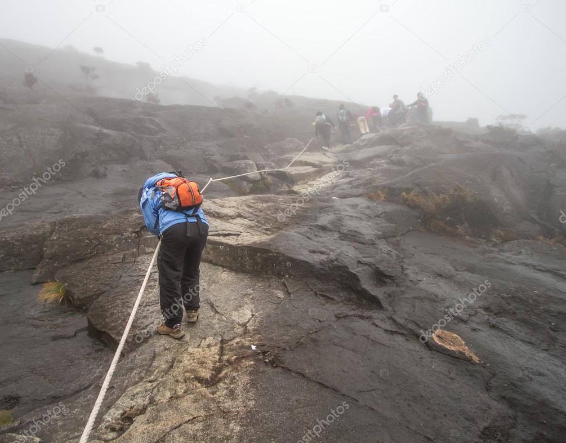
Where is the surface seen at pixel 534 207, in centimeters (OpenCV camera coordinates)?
(913, -52, 1046)

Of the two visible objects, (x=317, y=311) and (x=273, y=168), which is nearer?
(x=317, y=311)

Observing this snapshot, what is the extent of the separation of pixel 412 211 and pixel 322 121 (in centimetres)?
1294

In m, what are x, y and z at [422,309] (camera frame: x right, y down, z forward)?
(2.53, 1.59, 5.22)

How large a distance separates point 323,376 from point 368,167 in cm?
1322

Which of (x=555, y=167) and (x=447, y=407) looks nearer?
(x=447, y=407)

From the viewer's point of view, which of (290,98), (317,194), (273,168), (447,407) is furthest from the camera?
(290,98)

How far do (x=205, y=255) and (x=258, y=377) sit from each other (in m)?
3.51

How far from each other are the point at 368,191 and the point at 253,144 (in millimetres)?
11832

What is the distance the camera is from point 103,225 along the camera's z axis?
6.84 metres

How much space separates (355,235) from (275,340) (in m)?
3.98

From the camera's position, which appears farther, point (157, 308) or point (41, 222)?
point (41, 222)

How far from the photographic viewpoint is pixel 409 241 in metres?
8.23

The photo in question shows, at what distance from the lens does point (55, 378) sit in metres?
4.06

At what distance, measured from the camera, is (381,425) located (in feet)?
10.4

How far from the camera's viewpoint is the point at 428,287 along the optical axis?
5916 mm

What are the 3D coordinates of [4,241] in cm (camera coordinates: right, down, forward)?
(-622, 45, 644)

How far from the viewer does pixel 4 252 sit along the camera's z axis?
6.38 meters

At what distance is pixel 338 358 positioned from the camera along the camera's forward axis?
4.09 metres

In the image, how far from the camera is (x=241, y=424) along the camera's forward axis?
10.2 ft

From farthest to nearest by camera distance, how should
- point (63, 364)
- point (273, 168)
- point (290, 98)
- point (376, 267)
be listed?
point (290, 98) > point (273, 168) > point (376, 267) > point (63, 364)

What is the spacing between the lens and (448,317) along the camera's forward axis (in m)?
5.06

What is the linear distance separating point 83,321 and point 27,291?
180cm
